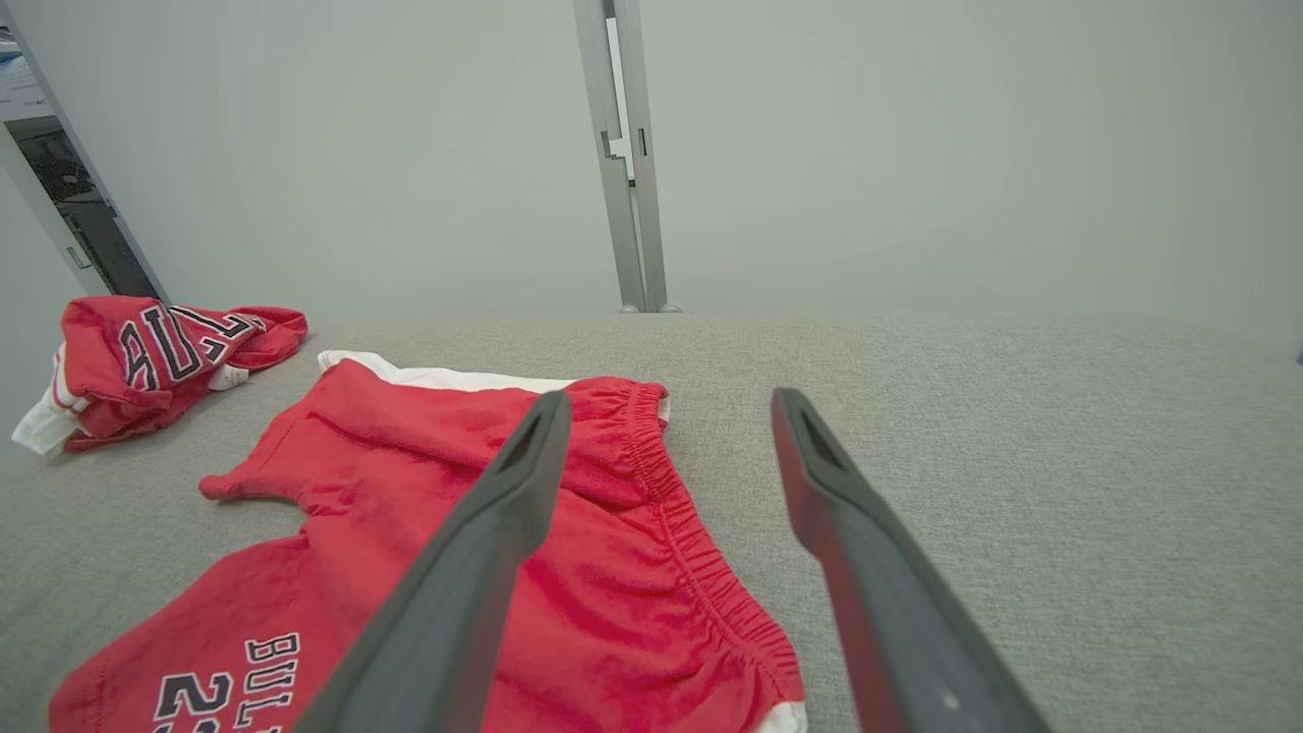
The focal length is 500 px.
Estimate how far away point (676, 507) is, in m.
0.230
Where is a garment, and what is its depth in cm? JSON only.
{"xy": [147, 352], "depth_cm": 37.2}
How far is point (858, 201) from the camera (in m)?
0.679
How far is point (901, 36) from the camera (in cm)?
57.8
